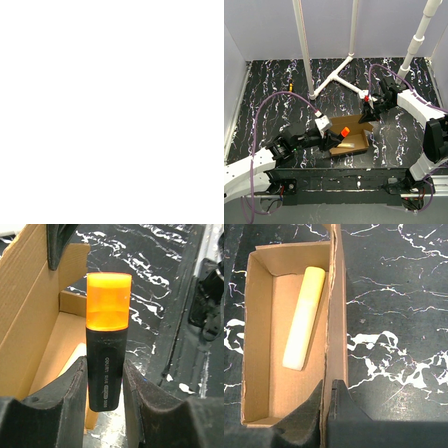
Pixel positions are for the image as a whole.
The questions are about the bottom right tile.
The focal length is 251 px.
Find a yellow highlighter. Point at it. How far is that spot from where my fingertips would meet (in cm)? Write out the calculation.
Where the fingertips would meet: pixel (331, 385), depth ≈ 14.9 cm
Yellow highlighter: pixel (303, 319), depth ≈ 27.4 cm
Ahead = object depth − fingertip depth = 27.4 − 14.9 = 12.5 cm
Right of the fingertips ≈ -3.7 cm
Down from the fingertips ≈ -5.8 cm
Total distance = √(ahead² + right² + down²) = √(12.5² + (-3.7)² + (-5.8)²) = 14.3 cm
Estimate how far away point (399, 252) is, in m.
0.297
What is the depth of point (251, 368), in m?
0.250
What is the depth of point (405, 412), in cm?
26.3
